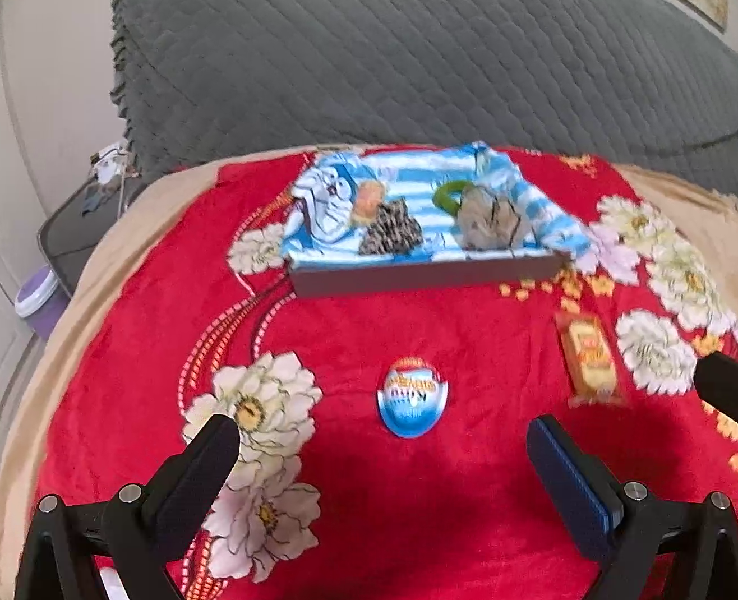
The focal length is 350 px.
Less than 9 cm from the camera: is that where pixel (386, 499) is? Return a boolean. False
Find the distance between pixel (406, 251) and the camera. 38.4 cm.
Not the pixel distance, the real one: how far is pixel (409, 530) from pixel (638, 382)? 25.1 cm.
